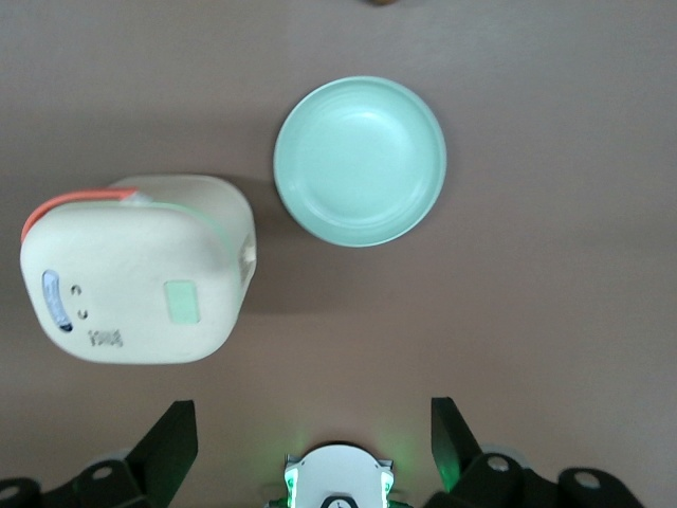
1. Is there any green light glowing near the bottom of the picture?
Yes, there is
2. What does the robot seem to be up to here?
Unclear, perhaps reaching for tabletop items
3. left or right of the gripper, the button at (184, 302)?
left
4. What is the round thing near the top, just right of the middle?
A mint-green plate
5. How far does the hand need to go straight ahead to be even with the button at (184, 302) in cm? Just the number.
21.1
